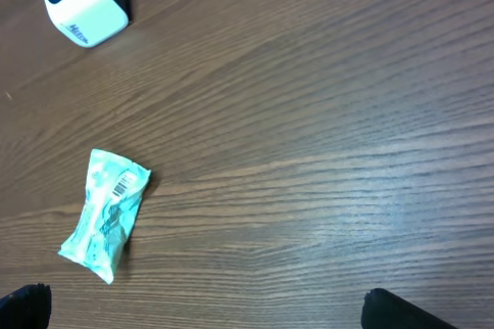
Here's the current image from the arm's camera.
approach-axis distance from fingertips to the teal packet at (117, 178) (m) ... 0.247
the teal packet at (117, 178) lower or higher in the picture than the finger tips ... higher
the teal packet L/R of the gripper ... left
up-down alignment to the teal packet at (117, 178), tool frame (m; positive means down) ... 0.070
